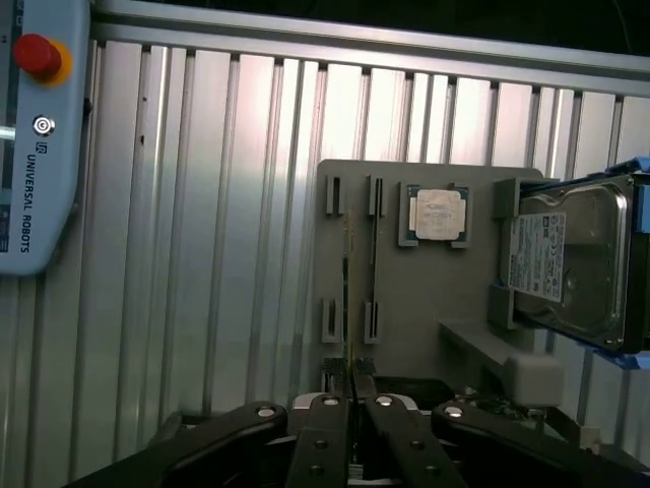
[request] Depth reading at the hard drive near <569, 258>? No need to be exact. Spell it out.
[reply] Twenty-six centimetres.
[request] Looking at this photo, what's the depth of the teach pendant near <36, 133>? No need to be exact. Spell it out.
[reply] Thirty-two centimetres.
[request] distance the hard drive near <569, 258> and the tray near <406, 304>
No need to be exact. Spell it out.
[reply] Fourteen centimetres.
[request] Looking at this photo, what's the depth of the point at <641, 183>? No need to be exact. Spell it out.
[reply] Twenty-two centimetres.
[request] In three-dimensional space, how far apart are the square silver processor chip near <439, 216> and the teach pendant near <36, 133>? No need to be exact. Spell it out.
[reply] Thirty-four centimetres.
